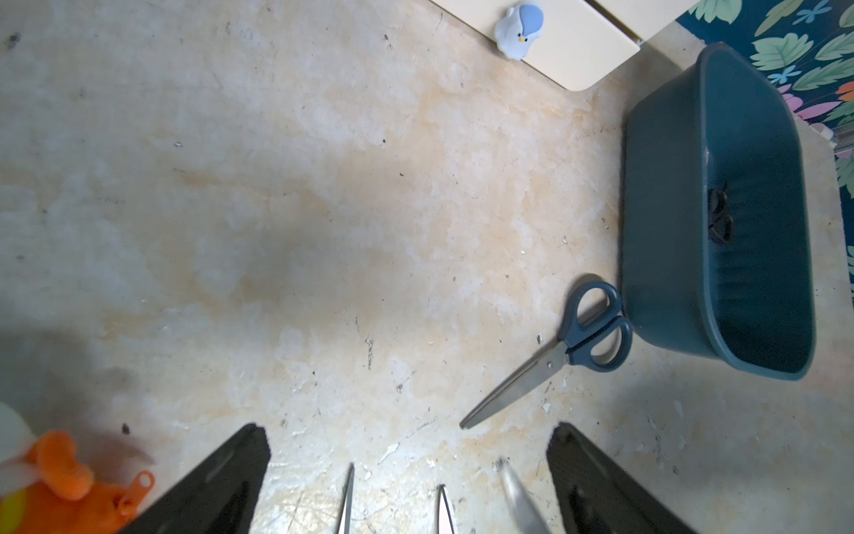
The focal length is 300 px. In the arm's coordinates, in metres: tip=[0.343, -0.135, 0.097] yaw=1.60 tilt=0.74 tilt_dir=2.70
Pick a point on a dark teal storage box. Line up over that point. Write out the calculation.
Dark teal storage box: pixel (689, 269)
Spot straight below the gripper: (358, 389)
Error right in the picture ~ 0.218 m
Error up in the picture ~ 0.069 m
Picture right, in the arm's axes = (cos(yaw), sin(yaw)) = (cos(1.60), sin(1.60)) = (-0.029, 1.000)
Picture up, in the arm's axes = (-sin(yaw), cos(yaw)) = (-1.000, -0.029)
Move = error right * picture right + error up * picture up = 0.218 * (-0.029, 1.000) + 0.069 * (-1.000, -0.029) = (-0.075, 0.216) m
Target = tip + move = (0.343, -0.135) + (-0.075, 0.216) = (0.268, 0.081) m
Length of the move = sqrt((-0.075)**2 + 0.216**2) = 0.229 m
Lined up already (within 0.02 m)? 0.229 >= 0.02, so no
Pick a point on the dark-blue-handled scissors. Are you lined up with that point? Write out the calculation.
Dark-blue-handled scissors: pixel (576, 341)
Spot straight below the gripper: (358, 389)
Error right in the picture ~ 0.162 m
Error up in the picture ~ 0.021 m
Picture right, in the arm's axes = (cos(yaw), sin(yaw)) = (cos(1.60), sin(1.60)) = (-0.029, 1.000)
Picture up, in the arm's axes = (-sin(yaw), cos(yaw)) = (-1.000, -0.029)
Move = error right * picture right + error up * picture up = 0.162 * (-0.029, 1.000) + 0.021 * (-1.000, -0.029) = (-0.026, 0.161) m
Target = tip + move = (0.343, -0.135) + (-0.026, 0.161) = (0.317, 0.026) m
Length of the move = sqrt((-0.026)**2 + 0.161**2) = 0.163 m
Lined up (within 0.02 m)? 0.163 >= 0.02, so no
